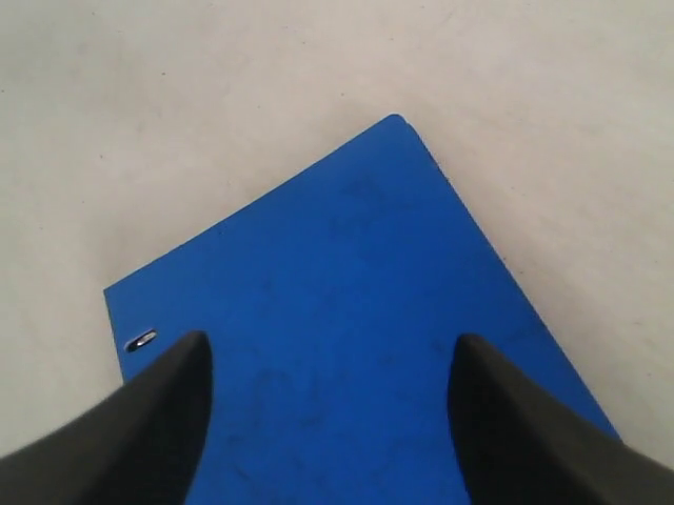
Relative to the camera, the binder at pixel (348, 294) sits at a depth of 19 centimetres.
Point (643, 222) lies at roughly 17 centimetres from the camera.
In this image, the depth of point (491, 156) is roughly 20 centimetres.
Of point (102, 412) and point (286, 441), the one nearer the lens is point (102, 412).
